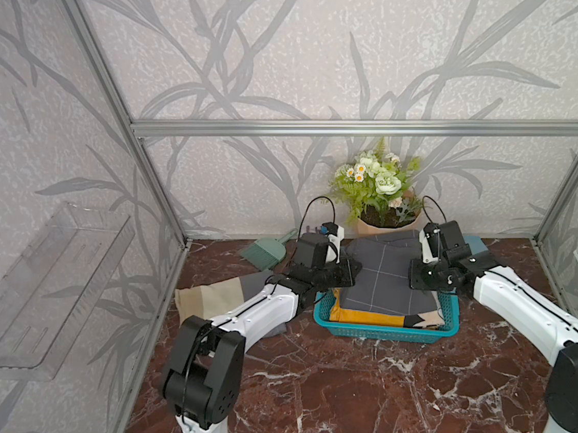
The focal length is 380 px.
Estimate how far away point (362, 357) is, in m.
0.970
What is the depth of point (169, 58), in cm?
85.0
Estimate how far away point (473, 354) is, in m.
0.974
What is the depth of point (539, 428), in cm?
85.7
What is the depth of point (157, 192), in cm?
109.2
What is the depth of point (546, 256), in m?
1.241
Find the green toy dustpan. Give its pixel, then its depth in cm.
(264, 254), 118.7 cm
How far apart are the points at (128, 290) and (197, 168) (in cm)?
38.3
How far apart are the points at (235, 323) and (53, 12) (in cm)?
73.3
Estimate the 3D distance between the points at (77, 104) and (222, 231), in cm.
53.1
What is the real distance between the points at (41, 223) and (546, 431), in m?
0.956
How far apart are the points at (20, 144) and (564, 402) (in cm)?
96.4
